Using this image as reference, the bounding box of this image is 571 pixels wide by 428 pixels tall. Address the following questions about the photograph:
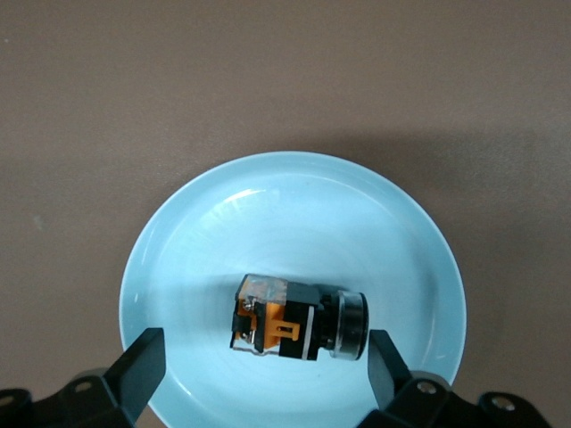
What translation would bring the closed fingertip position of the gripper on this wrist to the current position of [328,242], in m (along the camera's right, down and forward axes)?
(0.032, -0.049, 0.024)

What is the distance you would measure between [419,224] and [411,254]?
18 mm

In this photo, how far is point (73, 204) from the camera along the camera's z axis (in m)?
0.199

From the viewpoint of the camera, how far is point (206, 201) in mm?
184

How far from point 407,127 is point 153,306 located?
0.171m

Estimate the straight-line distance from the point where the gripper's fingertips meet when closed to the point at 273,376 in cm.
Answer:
4.9

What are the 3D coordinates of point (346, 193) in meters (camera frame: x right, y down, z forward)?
(0.030, -0.012, 0.180)

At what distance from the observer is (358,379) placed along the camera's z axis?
7.84 inches

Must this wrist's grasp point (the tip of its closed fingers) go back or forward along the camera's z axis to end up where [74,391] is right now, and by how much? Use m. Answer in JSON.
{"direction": "back", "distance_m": 0.063}

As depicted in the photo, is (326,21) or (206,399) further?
(206,399)

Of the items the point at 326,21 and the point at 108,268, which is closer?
the point at 326,21

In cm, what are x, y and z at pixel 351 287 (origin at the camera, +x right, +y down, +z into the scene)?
(3.5, 3.9, 19.2)

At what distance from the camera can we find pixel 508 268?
0.193 metres

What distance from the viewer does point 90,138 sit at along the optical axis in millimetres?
193

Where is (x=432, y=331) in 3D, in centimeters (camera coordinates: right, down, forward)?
(7.9, 6.2, 18.9)

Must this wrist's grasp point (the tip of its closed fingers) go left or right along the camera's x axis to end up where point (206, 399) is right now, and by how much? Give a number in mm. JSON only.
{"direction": "left", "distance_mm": 38}

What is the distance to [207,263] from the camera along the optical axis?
0.635 ft

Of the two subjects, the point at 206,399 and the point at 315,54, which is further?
the point at 206,399

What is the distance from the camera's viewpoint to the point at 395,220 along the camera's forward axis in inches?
7.11

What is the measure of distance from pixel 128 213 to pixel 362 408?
0.177 metres

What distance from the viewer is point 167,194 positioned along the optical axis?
19.6 cm

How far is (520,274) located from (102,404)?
0.208 meters

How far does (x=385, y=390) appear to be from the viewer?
0.124 metres

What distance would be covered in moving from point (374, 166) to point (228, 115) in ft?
0.276

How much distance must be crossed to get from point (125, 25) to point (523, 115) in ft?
0.716
